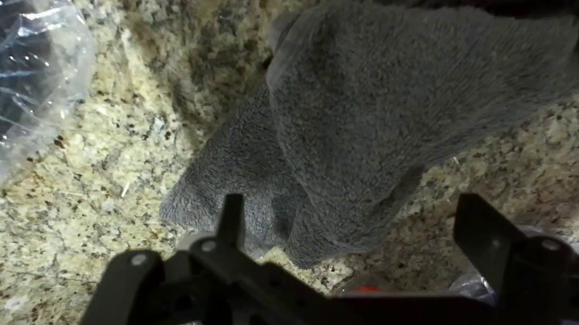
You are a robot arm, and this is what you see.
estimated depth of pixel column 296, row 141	19.0 cm
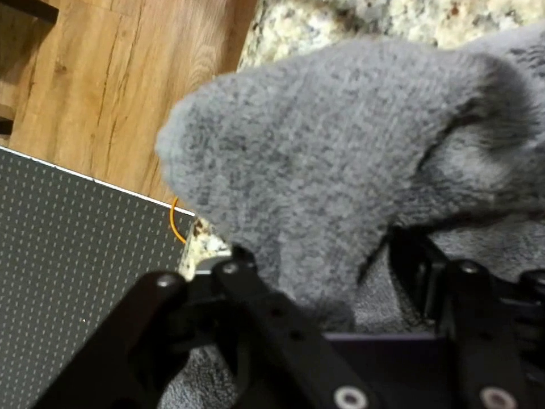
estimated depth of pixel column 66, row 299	119.8 cm
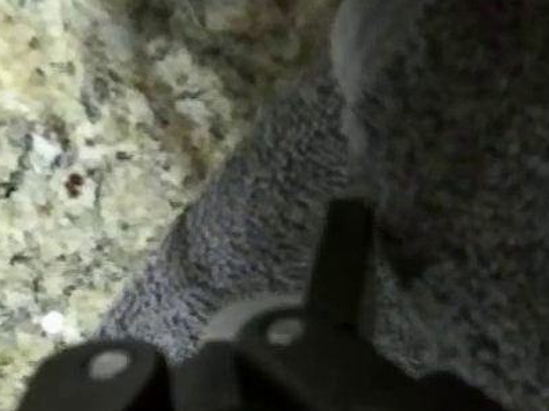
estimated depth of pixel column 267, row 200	18.9 cm
